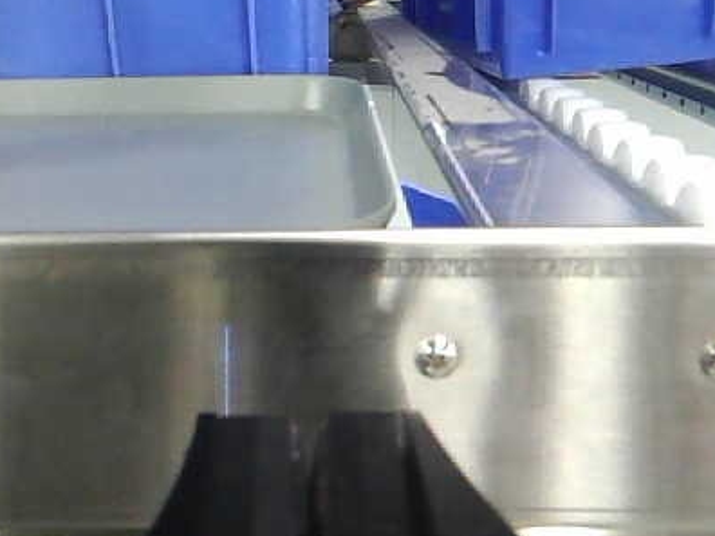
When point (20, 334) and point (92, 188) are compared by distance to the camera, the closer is point (20, 334).
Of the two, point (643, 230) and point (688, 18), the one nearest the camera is point (643, 230).
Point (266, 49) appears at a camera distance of 41 centimetres.
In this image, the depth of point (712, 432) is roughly 19 centimetres.
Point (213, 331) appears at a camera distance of 18 centimetres.
